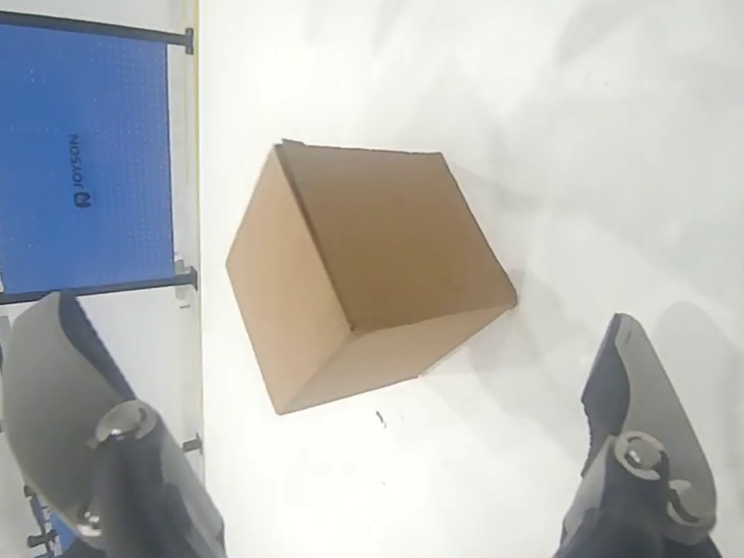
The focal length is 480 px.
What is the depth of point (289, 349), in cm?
18.0
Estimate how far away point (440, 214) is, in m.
0.193
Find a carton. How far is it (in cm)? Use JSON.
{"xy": [365, 274], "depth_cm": 15.8}
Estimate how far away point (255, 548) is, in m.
0.550
